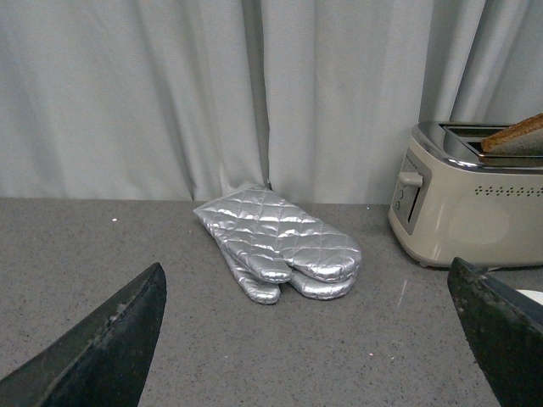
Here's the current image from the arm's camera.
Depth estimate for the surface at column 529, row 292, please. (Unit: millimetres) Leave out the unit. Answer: 467
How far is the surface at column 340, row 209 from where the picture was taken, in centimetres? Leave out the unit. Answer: 66.4
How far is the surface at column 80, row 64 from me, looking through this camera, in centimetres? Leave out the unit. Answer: 53.8
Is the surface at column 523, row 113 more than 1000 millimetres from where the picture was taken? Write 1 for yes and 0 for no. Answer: 0
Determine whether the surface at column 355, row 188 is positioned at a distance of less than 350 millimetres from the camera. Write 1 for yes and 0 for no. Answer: 0
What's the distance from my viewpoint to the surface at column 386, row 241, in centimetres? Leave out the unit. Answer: 57.9
